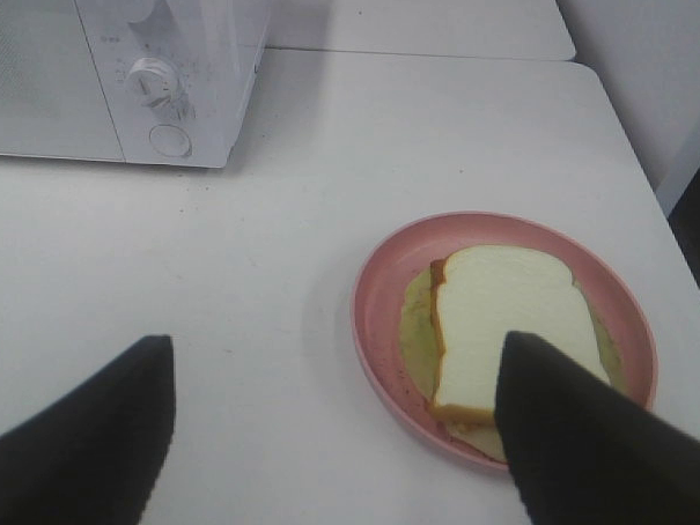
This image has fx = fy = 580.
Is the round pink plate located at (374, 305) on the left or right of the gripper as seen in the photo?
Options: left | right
right
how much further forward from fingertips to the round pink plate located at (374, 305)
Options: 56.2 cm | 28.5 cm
28.5 cm
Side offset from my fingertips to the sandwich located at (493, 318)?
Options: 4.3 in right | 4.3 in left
4.3 in right
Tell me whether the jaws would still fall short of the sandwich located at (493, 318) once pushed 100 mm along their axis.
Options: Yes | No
Yes
